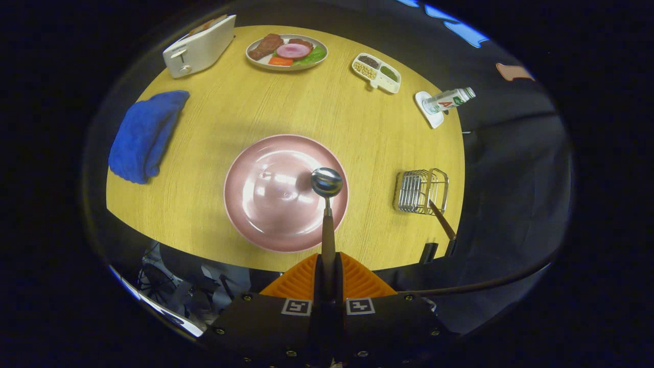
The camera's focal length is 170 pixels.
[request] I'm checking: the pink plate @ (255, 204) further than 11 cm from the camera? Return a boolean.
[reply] True
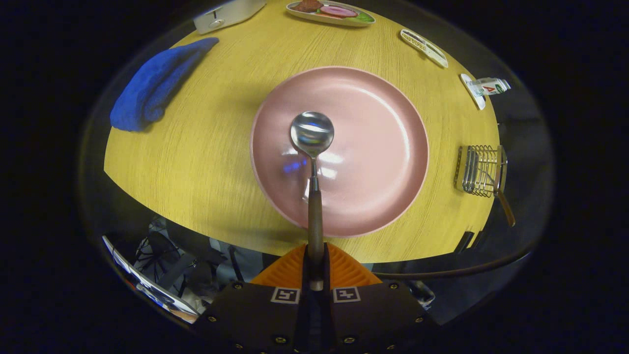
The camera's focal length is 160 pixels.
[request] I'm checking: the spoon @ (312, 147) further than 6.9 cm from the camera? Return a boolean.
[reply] True
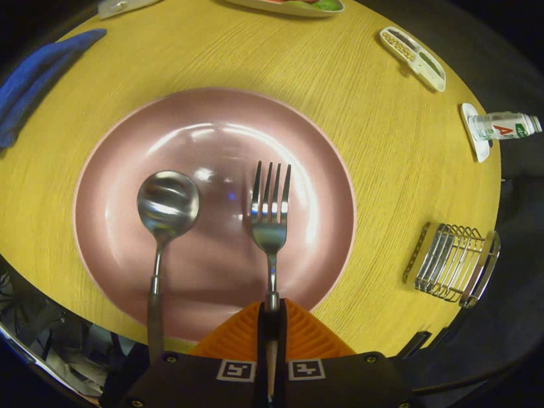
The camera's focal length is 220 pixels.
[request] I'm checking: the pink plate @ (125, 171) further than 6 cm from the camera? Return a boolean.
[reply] True
